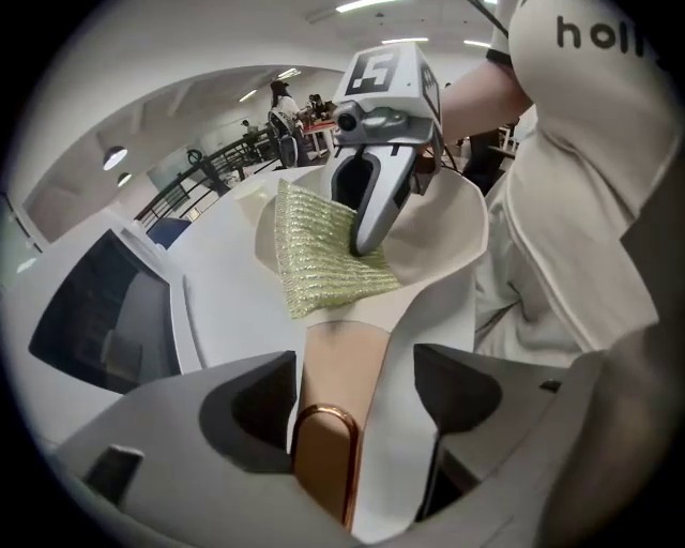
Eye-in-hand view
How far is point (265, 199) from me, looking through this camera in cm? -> 32.6 centimetres.
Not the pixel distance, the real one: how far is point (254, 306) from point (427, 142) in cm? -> 30.5 centimetres.
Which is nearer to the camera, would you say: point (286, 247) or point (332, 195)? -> Point (286, 247).
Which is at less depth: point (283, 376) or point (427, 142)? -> Point (283, 376).
